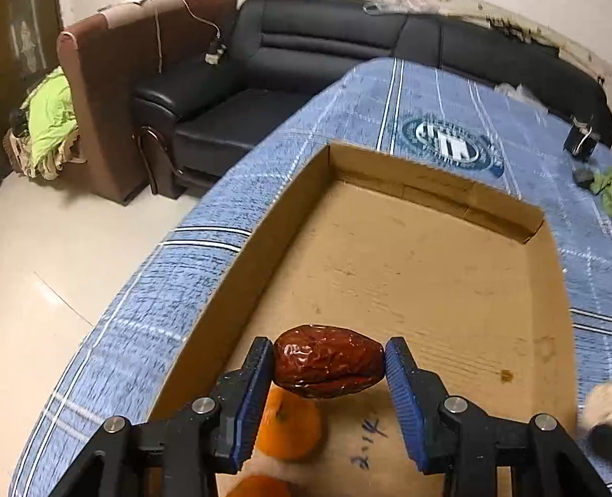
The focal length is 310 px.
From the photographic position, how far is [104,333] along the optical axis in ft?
0.55

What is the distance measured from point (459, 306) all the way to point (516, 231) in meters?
0.11

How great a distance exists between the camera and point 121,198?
1.33 m

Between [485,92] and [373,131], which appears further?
[485,92]

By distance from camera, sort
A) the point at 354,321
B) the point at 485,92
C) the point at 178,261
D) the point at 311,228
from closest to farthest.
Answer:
1. the point at 354,321
2. the point at 178,261
3. the point at 311,228
4. the point at 485,92

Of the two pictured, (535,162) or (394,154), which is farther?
(535,162)

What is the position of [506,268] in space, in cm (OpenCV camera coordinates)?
(16.1, 1.4, 21.4)

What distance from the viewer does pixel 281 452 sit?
0.12 meters

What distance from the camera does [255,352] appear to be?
0.11 m

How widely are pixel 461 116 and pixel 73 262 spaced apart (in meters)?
1.56

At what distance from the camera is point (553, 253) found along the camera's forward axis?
0.606ft

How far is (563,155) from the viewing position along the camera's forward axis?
36.9cm

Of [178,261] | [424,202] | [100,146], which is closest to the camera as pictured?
[178,261]

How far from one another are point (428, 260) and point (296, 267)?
0.317 feet

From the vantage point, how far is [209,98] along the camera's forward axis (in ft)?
3.82

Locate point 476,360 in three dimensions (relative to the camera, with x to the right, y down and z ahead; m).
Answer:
(0.105, 0.069, 0.164)

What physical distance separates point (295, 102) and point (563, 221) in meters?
1.16

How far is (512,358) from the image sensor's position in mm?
164

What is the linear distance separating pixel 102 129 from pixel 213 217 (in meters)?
1.25

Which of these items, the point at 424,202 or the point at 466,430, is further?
the point at 424,202

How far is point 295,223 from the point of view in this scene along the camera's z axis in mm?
224

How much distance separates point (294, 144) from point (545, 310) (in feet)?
0.89

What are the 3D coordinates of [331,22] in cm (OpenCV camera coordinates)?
(8.8, -97.9, 108.1)
